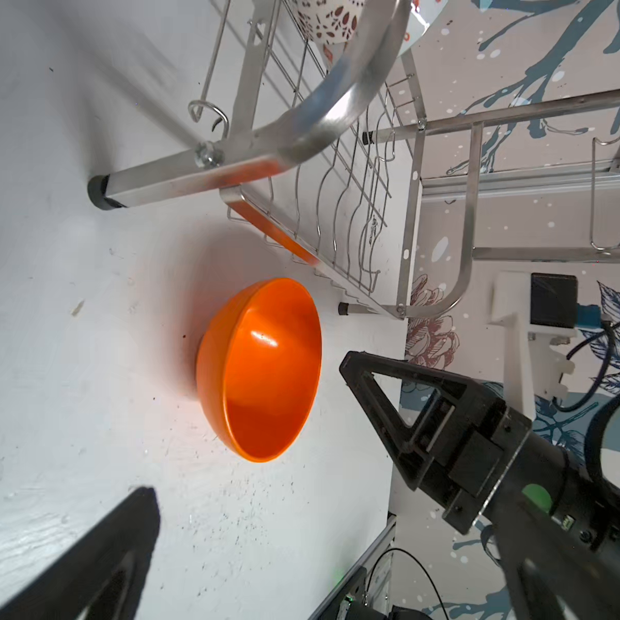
Are the robot's fingers to the left of the dish rack at (x=341, y=218)?
A) No B) Yes

B

Against the dish rack at (x=341, y=218), is the plain orange bowl at (x=259, y=362) down or up in the picture?
A) down B) up

A

which side of the image does the plain orange bowl at (x=259, y=362) need to move toward to line up with the gripper?
A) right B) left

A

